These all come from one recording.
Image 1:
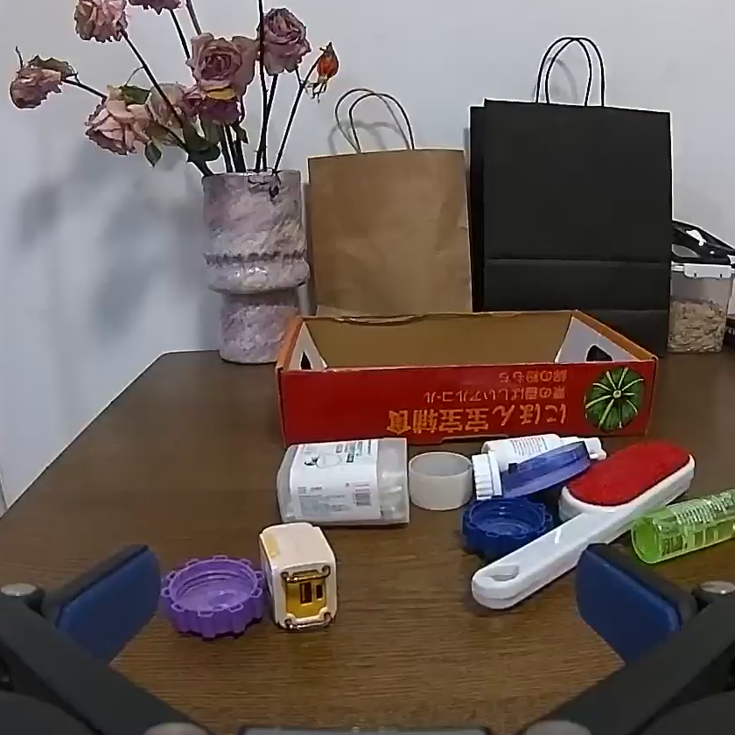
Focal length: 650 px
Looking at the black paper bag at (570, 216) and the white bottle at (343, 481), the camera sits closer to the white bottle.
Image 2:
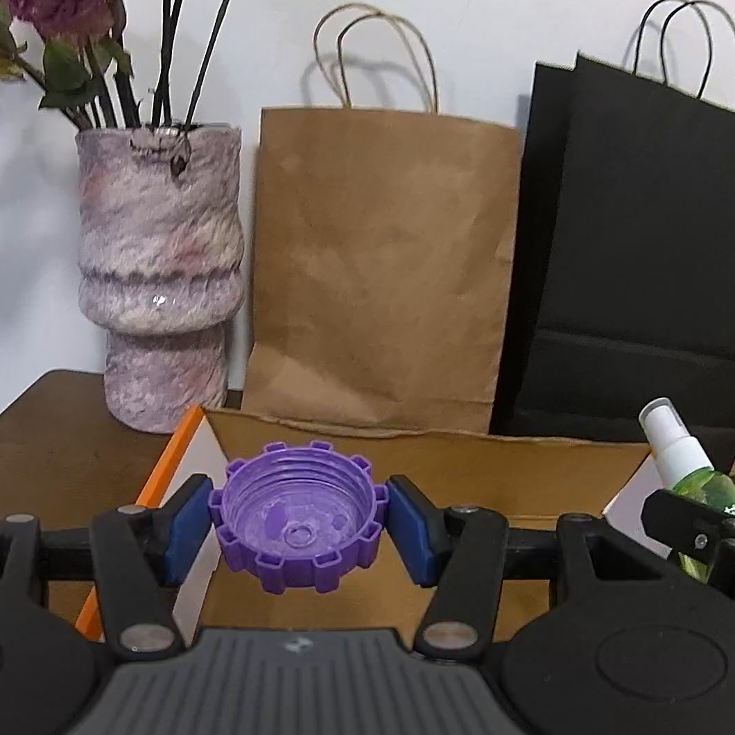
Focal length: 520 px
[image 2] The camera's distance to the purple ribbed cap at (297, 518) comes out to 0.143 m.
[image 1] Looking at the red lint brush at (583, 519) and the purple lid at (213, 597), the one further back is the red lint brush.
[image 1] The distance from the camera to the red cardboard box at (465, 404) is 0.535 m.
